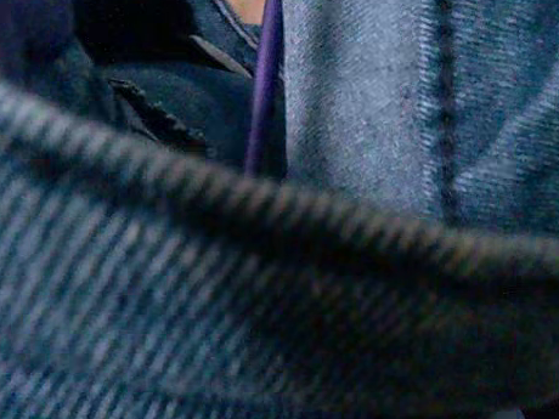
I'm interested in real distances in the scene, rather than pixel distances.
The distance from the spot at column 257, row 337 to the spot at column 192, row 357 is 0.010 metres.
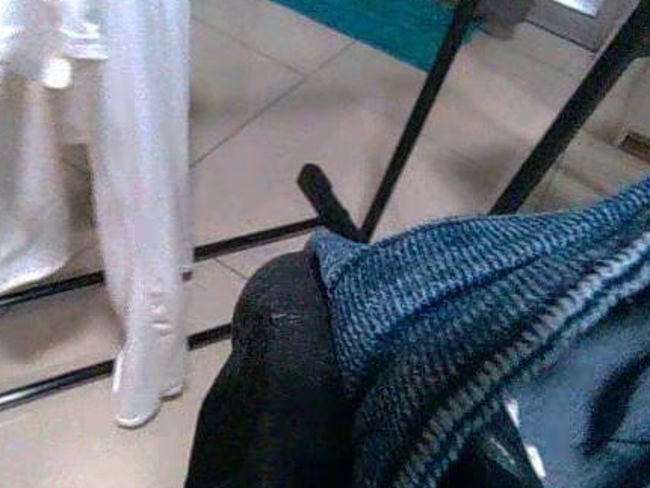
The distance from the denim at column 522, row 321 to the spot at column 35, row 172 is 0.461 metres.
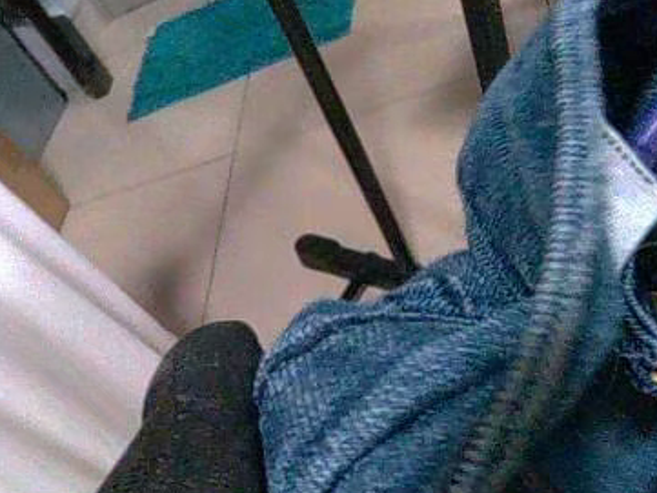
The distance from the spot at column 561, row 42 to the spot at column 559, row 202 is 0.015 metres.
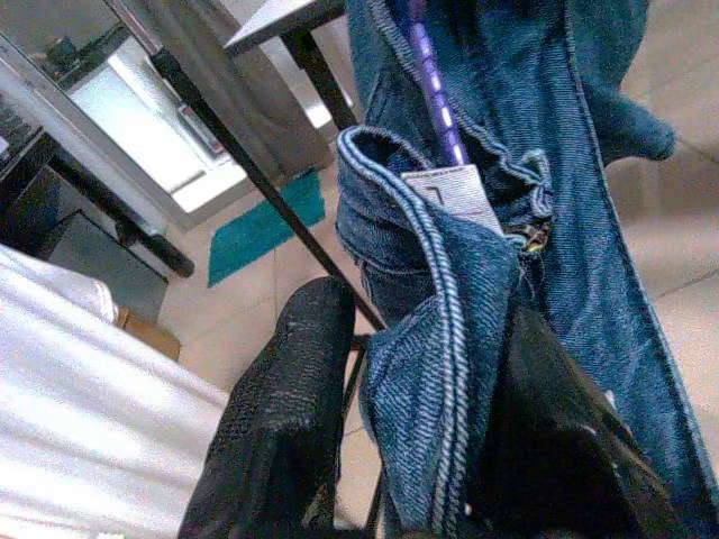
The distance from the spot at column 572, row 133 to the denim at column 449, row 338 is 0.096 metres.
